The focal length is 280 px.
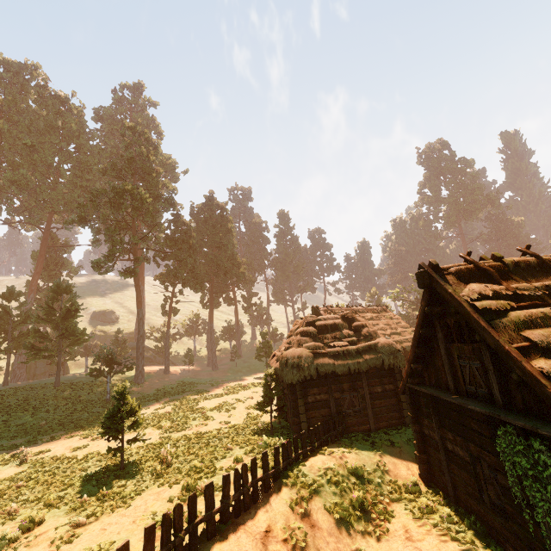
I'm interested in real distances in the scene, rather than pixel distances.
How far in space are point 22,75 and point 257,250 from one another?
52.5m

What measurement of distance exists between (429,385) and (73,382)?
3533 cm

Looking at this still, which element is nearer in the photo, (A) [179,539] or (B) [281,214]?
(A) [179,539]

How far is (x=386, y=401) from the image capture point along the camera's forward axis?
15.1 metres

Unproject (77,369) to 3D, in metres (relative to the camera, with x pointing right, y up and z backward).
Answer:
(-35.01, -16.70, -48.81)

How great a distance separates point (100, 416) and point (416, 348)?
2557 cm

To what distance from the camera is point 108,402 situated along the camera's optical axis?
2642 cm

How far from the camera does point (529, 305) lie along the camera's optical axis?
718 centimetres

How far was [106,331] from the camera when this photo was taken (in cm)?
5650

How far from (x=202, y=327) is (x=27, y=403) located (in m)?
34.0

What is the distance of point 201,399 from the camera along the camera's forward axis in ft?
79.8

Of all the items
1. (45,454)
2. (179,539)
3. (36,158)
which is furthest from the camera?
(36,158)

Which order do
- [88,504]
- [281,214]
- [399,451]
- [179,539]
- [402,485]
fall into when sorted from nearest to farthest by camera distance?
[179,539] < [88,504] < [402,485] < [399,451] < [281,214]

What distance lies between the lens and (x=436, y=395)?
951 centimetres

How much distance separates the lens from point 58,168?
43812mm

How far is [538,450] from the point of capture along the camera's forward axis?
18.8ft

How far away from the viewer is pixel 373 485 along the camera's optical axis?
10133 millimetres

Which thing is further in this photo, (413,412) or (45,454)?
(45,454)

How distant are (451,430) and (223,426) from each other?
508 inches

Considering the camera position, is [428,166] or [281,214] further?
[428,166]

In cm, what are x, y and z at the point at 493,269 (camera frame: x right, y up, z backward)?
(685, 18, -865)

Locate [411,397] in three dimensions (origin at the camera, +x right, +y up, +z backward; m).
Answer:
(5.76, -5.14, -11.63)

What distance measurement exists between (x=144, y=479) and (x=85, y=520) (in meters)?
2.61
